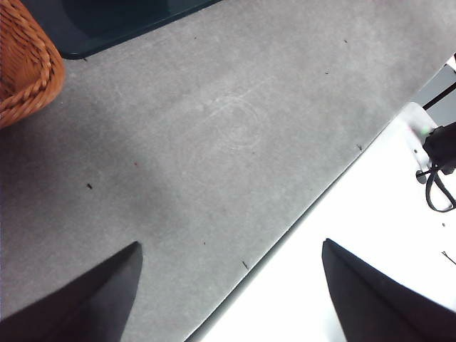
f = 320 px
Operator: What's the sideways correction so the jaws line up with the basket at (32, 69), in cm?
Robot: left by 14.7 centimetres
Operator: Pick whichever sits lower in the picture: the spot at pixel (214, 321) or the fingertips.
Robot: the spot at pixel (214, 321)
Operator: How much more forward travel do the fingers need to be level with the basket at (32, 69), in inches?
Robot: roughly 5.6 inches
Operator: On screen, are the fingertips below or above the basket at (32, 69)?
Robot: below
